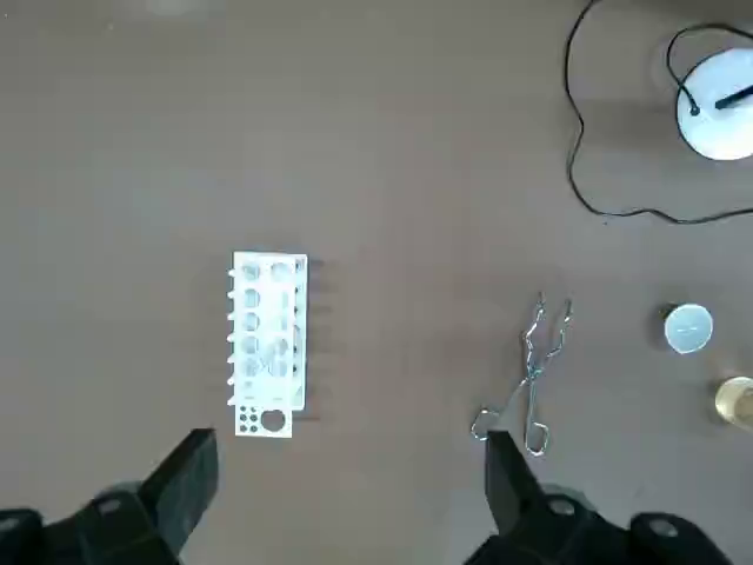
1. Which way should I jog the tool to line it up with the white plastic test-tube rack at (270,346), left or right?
Left, no doubt.
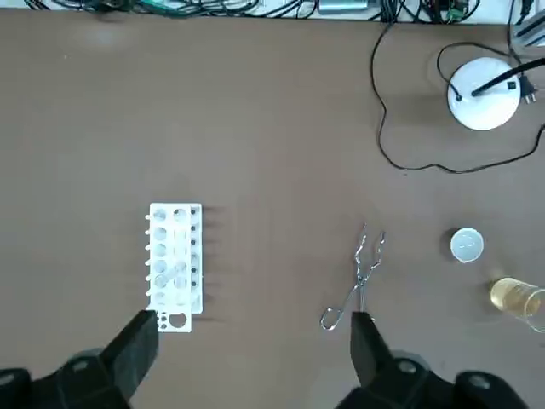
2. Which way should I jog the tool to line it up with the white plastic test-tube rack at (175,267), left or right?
Left, no doubt.
